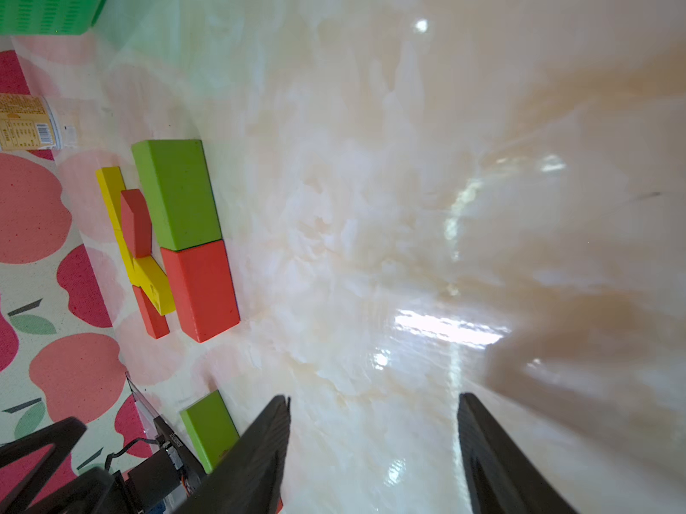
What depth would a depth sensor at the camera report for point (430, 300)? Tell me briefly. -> The camera depth at point (430, 300) is 10.9 cm.
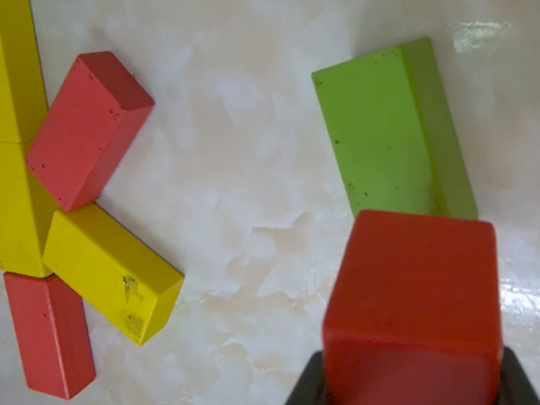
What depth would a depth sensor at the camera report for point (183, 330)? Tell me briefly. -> The camera depth at point (183, 330) is 25.2 cm.
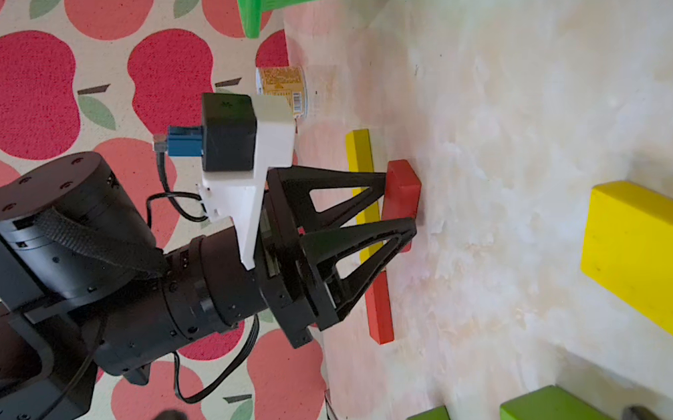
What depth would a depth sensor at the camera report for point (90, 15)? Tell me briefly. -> The camera depth at point (90, 15) is 79.9 cm.
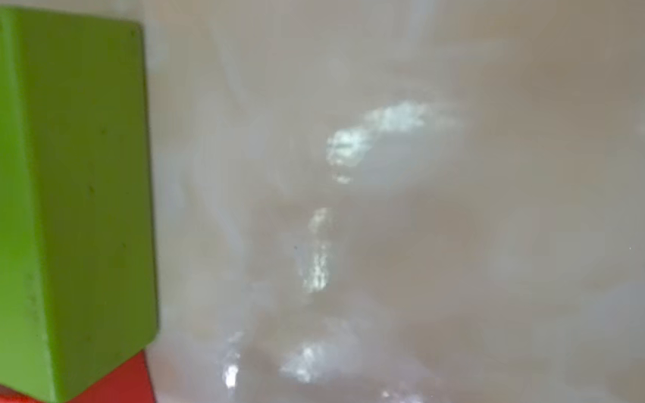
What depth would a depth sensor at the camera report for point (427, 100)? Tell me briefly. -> The camera depth at point (427, 100) is 8.2 cm.
